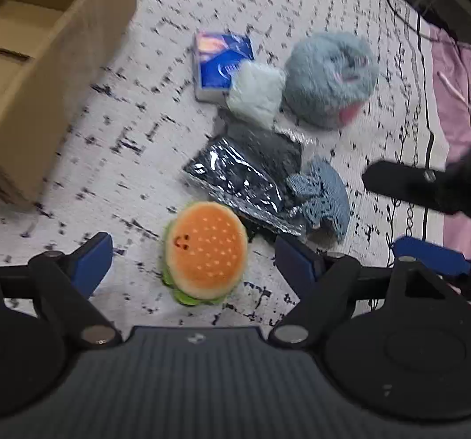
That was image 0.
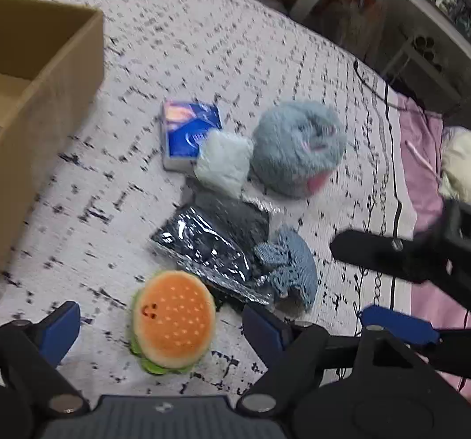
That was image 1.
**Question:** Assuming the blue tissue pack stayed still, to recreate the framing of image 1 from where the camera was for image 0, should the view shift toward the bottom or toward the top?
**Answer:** Toward the top

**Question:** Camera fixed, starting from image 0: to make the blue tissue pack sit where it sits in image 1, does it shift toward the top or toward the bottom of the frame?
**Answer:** Toward the bottom

